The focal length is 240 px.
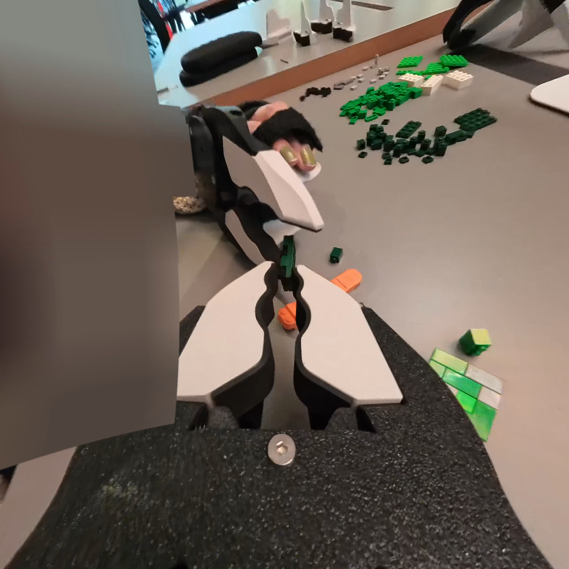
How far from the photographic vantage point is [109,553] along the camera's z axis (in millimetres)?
37

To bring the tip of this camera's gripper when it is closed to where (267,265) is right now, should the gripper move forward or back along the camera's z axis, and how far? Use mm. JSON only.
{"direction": "back", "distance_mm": 23}

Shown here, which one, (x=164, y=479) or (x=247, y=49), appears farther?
(x=247, y=49)

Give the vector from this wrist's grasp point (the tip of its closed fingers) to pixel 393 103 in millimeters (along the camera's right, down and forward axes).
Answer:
(147, -235, 179)

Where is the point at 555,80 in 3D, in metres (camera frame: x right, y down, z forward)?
(0.311, -0.234, 0.274)

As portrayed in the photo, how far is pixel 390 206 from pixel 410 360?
0.637 ft

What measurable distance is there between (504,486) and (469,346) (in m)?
0.064

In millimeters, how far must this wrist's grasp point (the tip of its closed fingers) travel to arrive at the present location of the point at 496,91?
383

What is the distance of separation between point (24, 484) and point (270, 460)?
0.753 ft

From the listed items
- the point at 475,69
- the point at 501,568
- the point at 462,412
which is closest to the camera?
the point at 501,568

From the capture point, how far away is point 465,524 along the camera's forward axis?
0.133 ft

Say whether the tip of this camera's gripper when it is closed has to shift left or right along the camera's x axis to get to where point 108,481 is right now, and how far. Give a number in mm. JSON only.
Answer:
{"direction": "left", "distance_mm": 33}

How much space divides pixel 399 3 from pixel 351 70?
0.875ft

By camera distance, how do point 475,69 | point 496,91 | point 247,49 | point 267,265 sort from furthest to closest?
point 247,49 → point 475,69 → point 496,91 → point 267,265

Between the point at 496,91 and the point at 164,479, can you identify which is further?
the point at 496,91

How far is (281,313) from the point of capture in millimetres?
177

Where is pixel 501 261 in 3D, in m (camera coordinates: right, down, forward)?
(0.157, -0.017, 0.173)

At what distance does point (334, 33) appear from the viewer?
1.573 ft

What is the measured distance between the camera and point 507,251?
0.176 metres

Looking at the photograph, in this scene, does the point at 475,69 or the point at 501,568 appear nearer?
the point at 501,568

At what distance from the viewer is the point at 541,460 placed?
11.3cm

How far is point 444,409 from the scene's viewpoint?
61 mm

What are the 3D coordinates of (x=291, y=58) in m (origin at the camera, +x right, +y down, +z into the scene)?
(0.014, -0.448, 0.472)

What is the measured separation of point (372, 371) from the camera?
7.0cm

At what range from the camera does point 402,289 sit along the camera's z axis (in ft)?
0.586

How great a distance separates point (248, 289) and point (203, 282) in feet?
0.466

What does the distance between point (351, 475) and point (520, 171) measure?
29.8 centimetres
